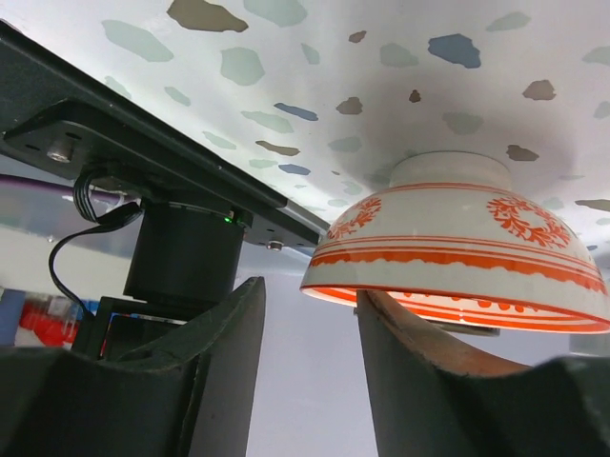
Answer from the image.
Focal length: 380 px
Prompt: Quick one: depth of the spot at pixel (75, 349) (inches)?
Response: The camera is 6.9 in from the spot at pixel (75, 349).

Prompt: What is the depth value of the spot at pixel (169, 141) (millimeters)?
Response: 173 mm or so.

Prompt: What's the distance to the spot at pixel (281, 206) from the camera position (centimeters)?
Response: Around 24.8 cm.

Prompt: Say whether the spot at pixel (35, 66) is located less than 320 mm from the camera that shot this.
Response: Yes.

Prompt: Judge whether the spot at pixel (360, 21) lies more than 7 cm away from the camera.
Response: Yes.

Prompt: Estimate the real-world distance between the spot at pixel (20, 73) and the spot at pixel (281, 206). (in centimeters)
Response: Roughly 14.8 cm.

